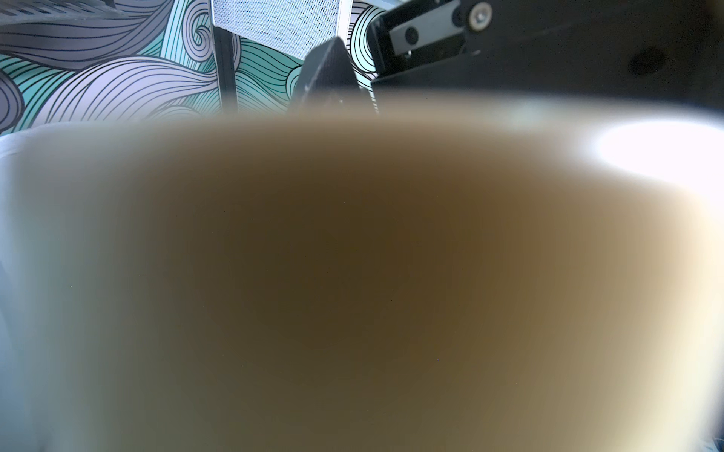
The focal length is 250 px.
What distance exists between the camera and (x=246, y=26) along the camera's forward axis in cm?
52.8

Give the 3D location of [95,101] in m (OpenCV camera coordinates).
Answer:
(-0.456, -0.212, 0.440)

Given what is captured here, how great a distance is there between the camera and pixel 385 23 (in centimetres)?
11.9

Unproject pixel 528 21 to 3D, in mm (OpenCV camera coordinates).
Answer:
(52, -59, 76)

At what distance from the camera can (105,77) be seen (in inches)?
17.38

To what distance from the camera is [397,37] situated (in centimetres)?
11.8

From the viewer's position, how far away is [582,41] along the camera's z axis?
2.74 inches

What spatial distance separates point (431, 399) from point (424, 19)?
13.1 centimetres

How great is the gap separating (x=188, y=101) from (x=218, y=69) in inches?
4.54

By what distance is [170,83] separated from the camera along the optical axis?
555 mm

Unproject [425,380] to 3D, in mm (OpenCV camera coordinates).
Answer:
(13, 26, 47)

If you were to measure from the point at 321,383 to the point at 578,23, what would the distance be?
0.346 ft

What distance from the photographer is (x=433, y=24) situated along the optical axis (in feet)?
0.351

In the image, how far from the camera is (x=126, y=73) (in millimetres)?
470

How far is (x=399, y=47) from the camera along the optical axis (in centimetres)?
11.9
